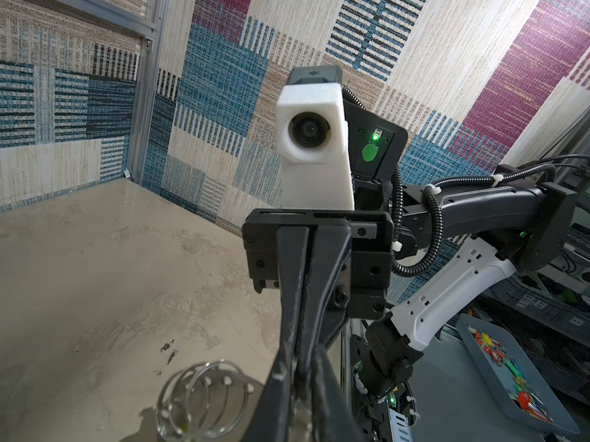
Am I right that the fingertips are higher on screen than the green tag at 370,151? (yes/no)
no

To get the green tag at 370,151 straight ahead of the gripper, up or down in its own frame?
up

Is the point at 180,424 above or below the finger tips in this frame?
below

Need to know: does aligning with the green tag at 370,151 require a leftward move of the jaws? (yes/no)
no

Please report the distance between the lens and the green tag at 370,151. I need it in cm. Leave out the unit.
21.7

